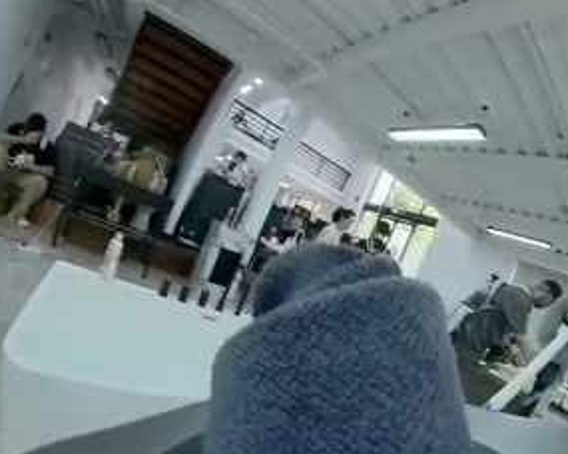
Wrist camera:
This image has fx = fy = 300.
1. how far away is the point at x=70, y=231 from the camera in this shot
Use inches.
109.9 in.
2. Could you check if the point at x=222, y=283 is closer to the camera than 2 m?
No.
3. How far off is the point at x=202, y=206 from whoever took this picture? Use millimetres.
3635 mm.
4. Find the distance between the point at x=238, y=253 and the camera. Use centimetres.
325.6 cm.
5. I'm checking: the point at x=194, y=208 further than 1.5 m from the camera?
Yes.
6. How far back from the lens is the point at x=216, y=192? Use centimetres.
366.3 cm.
